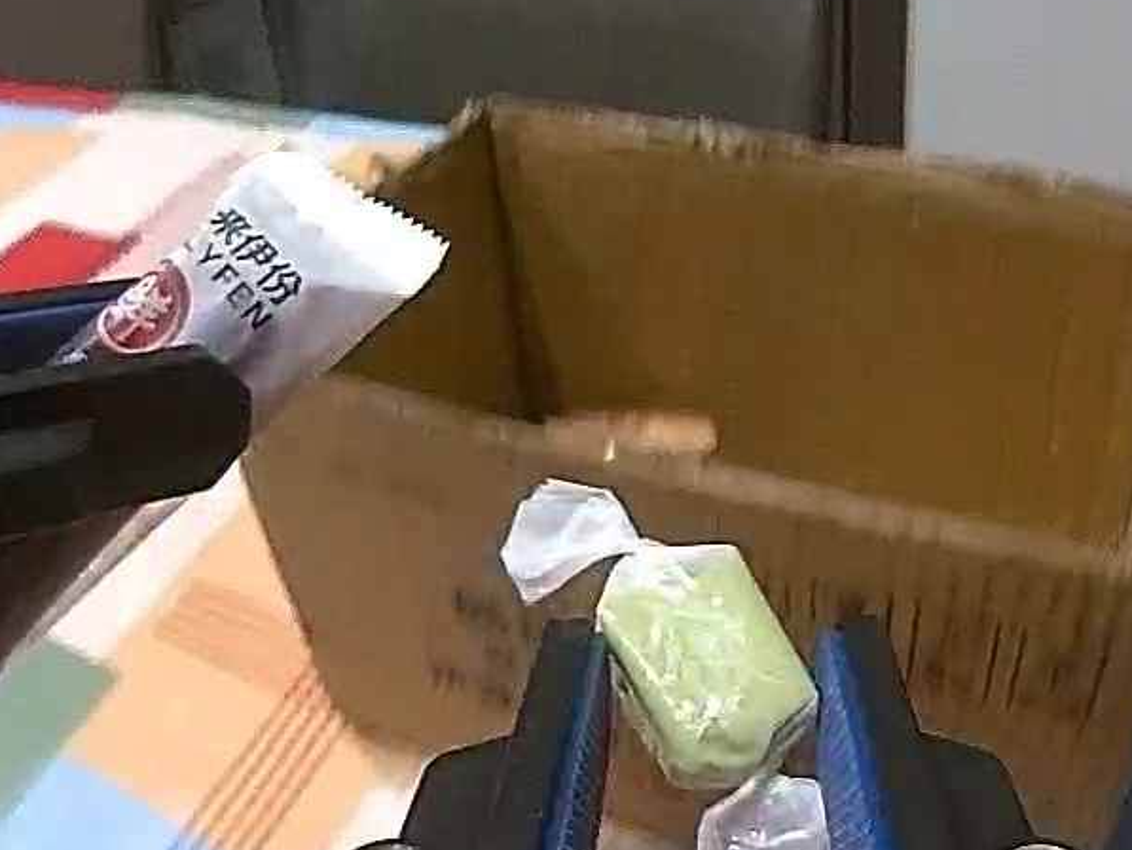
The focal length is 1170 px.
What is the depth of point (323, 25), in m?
1.853
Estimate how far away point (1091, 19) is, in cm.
126.7
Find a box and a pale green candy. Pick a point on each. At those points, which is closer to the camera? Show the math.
Box: pixel (962, 386), depth: about 36.3 cm
Pale green candy: pixel (719, 693), depth: about 11.6 cm
Comparison: 11.6 < 36.3
Closer: pale green candy
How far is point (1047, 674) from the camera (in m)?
0.215
